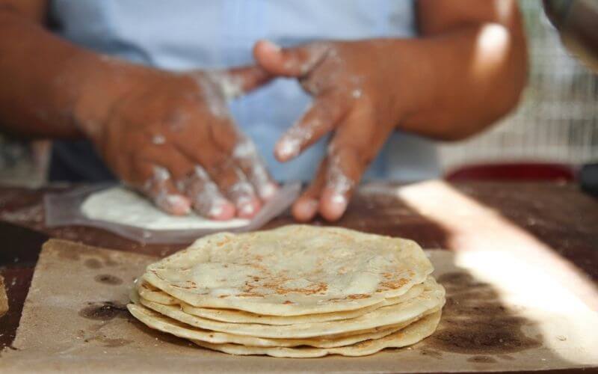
From the parchment paper at (x=75, y=197), how far is the stack of tortilla at (x=294, y=292)? Round it. Tell me briefly.
Answer: Estimated: 11 in.
Estimate how far the top tortilla at (x=291, y=270) lies from the masa dough at (x=143, y=212) in the physical scene. Round it. Tell me briefly.
Answer: About 7 in, straight-line.
Distance of the top tortilla at (x=291, y=270) from the lens? Round it. Tell me briefly.
Answer: The depth is 23 in.
Could you figure out which of the stack of tortilla at (x=294, y=292) and the parchment paper at (x=75, y=197) is farther away? Tell me briefly.
Answer: the parchment paper
From where this photo was taken, how far away is the masa dough at (x=143, y=212)? Round it. Tell me briefly.
Answer: 29 in.
Which is further into the scene, point (x=75, y=99) or point (x=387, y=286)? Tell me briefly.
Answer: Point (x=75, y=99) lies farther out.
